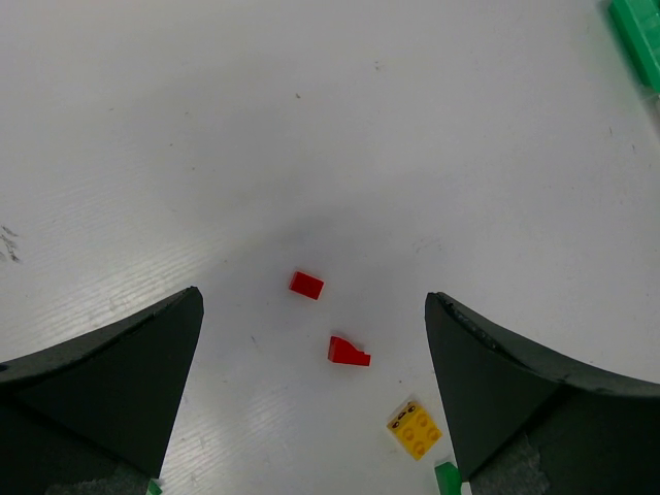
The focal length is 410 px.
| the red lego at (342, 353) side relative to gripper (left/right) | right |
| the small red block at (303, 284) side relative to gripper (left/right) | left |
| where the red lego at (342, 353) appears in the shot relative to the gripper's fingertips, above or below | below |
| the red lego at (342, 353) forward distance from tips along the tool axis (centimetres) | 6.3 |
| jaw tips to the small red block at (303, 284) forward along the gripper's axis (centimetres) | 10.5 |
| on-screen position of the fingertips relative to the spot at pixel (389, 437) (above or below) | above |
